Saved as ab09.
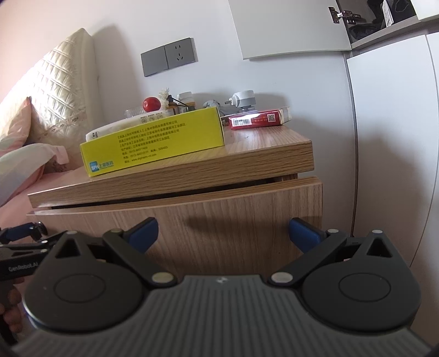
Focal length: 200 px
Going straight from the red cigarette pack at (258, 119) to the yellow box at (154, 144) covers 15.1 centimetres.
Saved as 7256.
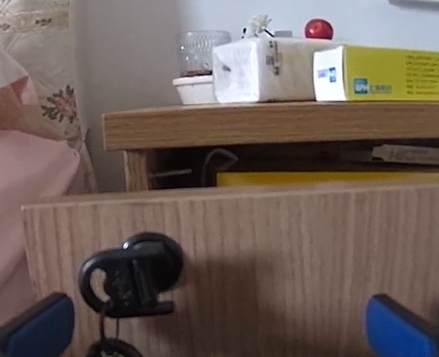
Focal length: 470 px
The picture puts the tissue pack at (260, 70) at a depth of 37.2 centimetres.
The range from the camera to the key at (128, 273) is 14.0 centimetres.
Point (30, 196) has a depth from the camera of 38.6 centimetres.
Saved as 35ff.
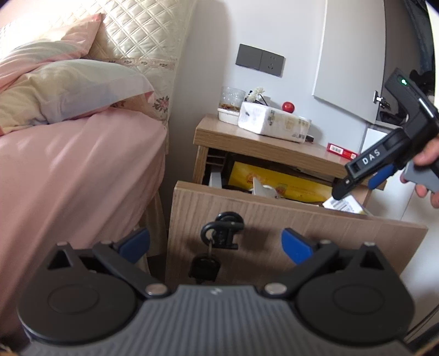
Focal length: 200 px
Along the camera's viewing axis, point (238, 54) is 60.4 centimetres out.
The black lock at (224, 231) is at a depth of 14.3 centimetres.
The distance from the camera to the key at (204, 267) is 15.6 centimetres.
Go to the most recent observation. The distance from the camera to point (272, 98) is 67.2 centimetres.
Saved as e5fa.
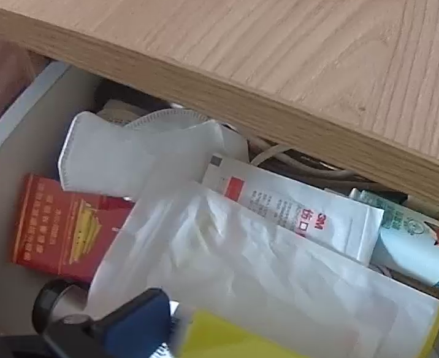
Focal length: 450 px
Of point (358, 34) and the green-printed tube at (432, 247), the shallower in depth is point (358, 34).
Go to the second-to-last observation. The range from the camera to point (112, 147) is 25.1 centimetres.
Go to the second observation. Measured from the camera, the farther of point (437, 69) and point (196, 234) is point (437, 69).
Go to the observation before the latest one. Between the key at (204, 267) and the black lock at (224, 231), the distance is 4.0 centimetres.
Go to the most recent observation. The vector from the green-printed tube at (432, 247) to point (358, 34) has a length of 13.1 centimetres.
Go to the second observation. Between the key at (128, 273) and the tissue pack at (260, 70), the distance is 26.8 centimetres.
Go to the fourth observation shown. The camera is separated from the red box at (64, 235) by 25.7 centimetres.
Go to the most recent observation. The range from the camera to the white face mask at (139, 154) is 24.0 centimetres.
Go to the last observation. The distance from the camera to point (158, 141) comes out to 24.7 centimetres.
